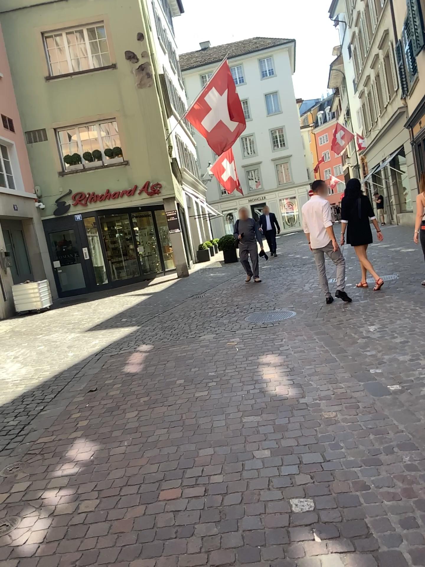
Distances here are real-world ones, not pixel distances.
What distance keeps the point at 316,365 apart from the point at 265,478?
179 cm

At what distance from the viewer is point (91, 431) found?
11.6 ft

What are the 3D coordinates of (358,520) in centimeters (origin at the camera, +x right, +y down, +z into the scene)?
(63, 104, 206)

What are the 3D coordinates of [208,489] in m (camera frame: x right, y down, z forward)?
(-0.03, 1.09, 2.48)

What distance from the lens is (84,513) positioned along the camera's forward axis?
245cm

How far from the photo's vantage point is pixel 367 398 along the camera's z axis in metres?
3.31

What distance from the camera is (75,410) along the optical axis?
4098 millimetres

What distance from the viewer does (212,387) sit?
4023 millimetres

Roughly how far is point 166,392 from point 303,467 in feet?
5.96

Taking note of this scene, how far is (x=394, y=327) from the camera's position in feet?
15.9

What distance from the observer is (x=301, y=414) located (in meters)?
3.23

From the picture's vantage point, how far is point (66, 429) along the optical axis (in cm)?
368

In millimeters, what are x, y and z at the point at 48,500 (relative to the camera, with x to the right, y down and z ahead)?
(-927, 1231, 2662)

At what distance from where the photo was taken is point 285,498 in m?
2.29

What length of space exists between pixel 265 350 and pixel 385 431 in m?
2.09

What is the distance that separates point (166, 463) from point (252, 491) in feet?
2.16
